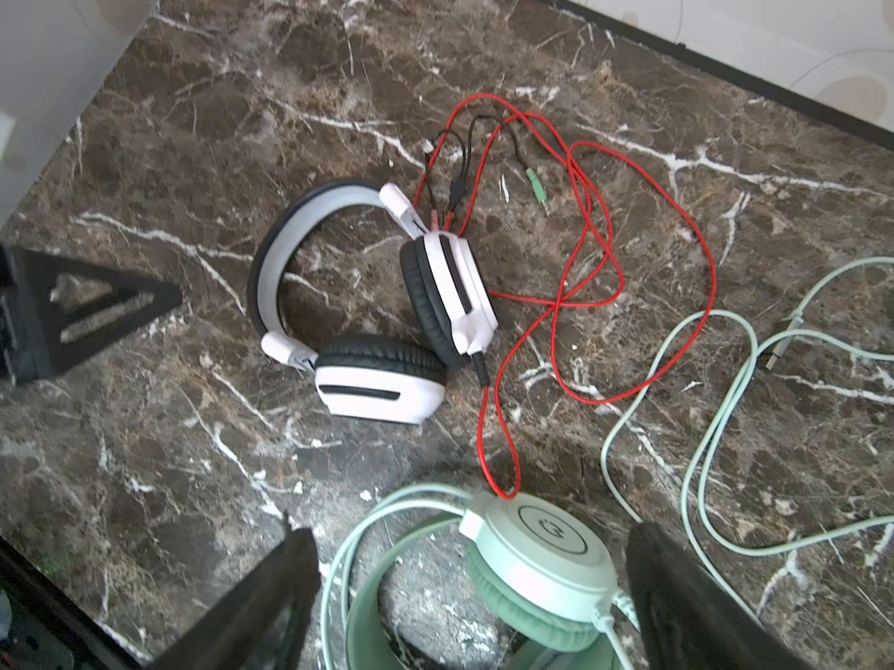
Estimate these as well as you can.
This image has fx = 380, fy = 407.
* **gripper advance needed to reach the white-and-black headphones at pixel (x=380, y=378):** 149 millimetres
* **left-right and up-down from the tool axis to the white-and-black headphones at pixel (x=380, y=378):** 60 millimetres to the left, 52 millimetres down
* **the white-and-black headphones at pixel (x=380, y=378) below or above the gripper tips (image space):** above
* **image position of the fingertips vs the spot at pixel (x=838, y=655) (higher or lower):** higher
